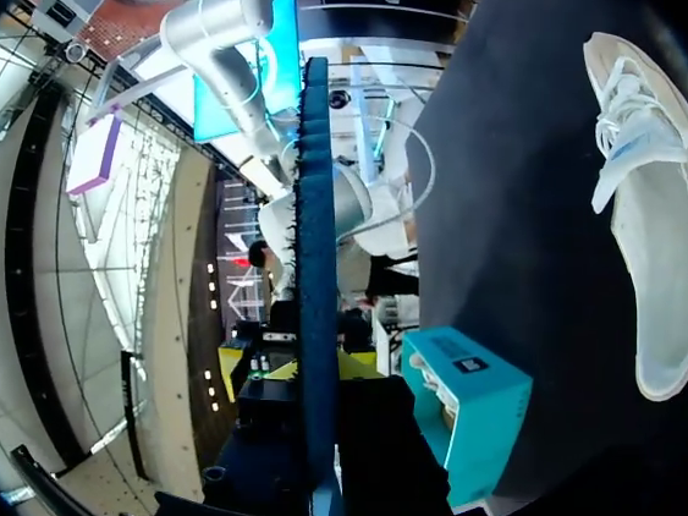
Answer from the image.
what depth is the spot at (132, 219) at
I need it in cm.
I'd estimate 389.5 centimetres.
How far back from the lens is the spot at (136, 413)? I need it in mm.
I'd say 3372 millimetres.
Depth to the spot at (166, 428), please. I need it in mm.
3889 millimetres from the camera.
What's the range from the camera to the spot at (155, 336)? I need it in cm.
431.6 centimetres or so.
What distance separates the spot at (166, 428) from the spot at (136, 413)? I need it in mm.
Looks like 862 millimetres.
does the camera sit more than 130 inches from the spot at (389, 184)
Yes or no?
no
